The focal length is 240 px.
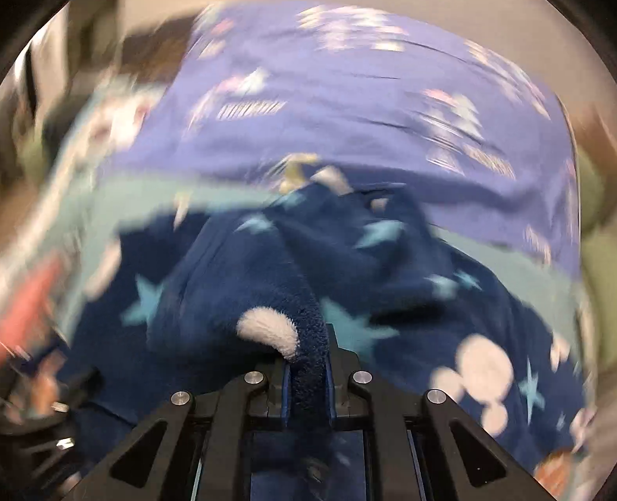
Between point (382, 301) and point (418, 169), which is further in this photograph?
point (418, 169)

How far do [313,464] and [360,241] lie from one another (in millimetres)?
154

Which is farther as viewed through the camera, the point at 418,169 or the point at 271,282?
the point at 418,169

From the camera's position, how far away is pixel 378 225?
18.7cm

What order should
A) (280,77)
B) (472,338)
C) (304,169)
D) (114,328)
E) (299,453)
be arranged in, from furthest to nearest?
(280,77), (304,169), (472,338), (114,328), (299,453)

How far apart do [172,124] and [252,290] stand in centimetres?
63.6

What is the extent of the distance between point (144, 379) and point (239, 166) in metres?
0.345

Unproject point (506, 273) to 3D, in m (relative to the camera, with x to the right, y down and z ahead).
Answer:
(0.284, 0.027, 0.259)

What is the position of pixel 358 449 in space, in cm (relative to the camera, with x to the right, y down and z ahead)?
(2.8, 10.9, 9.8)

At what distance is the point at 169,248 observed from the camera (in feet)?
0.564

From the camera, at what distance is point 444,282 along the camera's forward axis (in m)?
0.158

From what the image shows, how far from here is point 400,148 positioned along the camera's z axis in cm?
41.5

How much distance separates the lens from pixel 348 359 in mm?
79

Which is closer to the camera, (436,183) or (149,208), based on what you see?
(149,208)

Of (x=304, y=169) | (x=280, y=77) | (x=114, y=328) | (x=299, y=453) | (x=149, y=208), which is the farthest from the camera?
(x=280, y=77)

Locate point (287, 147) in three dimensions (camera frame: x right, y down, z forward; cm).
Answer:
(-3.8, -18.6, 40.6)

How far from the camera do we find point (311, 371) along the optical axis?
0.081 metres

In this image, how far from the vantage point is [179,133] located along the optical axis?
47.6cm

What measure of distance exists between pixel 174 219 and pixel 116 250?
0.062 metres

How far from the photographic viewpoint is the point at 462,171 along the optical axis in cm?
41.4

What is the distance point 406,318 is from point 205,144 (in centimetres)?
47.6

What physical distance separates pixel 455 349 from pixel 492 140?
0.609 m

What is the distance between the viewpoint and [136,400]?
9.5 centimetres
